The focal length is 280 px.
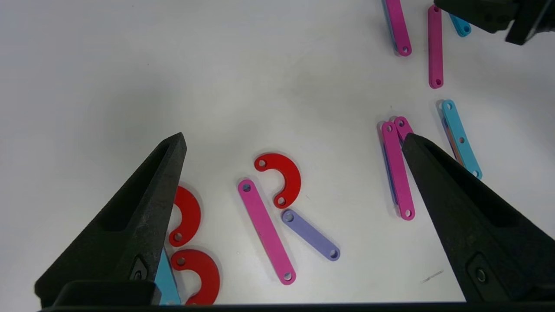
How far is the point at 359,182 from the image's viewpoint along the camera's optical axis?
0.362 meters

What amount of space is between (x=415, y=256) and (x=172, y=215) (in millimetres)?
312

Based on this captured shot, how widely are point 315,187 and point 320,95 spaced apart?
120 millimetres

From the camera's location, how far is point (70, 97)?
0.311m

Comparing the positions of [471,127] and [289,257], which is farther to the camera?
[471,127]

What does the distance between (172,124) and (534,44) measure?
1.864 ft

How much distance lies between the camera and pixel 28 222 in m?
0.288

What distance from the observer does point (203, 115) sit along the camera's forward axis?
33.5 centimetres

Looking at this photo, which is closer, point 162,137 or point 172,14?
point 162,137

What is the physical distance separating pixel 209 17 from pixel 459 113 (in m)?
0.374

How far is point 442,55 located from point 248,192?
0.348 metres

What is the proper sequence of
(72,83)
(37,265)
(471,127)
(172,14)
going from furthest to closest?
(471,127), (172,14), (72,83), (37,265)

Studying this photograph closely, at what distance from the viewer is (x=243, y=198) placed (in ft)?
1.058

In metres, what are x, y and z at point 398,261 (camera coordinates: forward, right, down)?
(0.360, 0.160, 0.139)

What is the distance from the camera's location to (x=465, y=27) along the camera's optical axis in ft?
1.372

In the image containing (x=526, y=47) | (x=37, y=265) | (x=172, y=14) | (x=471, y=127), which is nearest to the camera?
(x=37, y=265)

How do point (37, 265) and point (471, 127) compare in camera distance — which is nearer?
point (37, 265)

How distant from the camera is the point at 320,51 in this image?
37.3cm

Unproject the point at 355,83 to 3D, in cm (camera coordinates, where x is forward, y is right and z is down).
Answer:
(37.7, 10.9, -9.5)

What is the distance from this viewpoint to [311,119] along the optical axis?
1.179ft

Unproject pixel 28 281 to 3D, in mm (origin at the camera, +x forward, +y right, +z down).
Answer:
(282, -250, 130)

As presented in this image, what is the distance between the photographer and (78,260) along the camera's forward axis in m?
0.067

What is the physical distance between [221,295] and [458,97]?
420 mm
